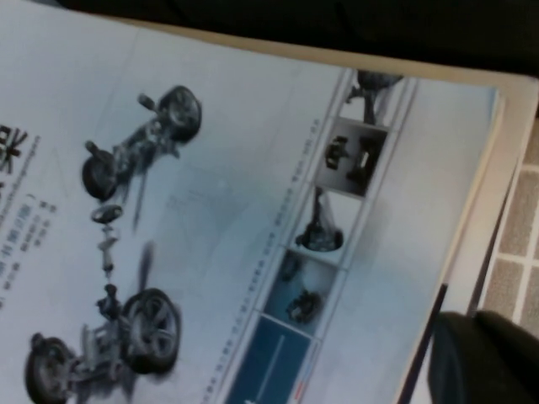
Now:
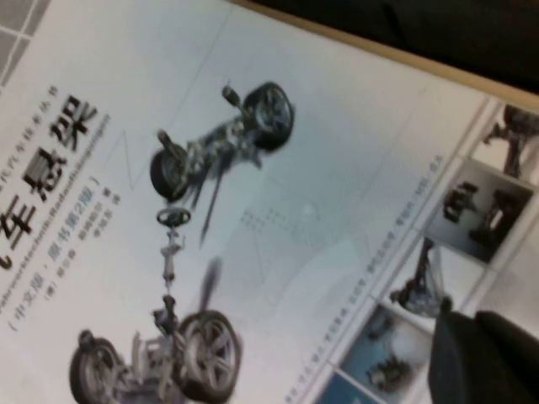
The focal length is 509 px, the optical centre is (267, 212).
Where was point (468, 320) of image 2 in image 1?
on the gripper
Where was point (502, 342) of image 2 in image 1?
on the gripper
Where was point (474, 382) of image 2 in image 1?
on the gripper
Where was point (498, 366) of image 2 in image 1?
on the gripper
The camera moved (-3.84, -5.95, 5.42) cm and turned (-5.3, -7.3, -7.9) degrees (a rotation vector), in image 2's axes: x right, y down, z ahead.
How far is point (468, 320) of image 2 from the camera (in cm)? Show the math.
Match in image 1: it moves with the camera, so can't triangulate
Depth by eye ~ 10.9 cm
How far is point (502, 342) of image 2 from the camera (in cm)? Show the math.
Match in image 1: it moves with the camera, so can't triangulate
Depth by eye ~ 9.8 cm
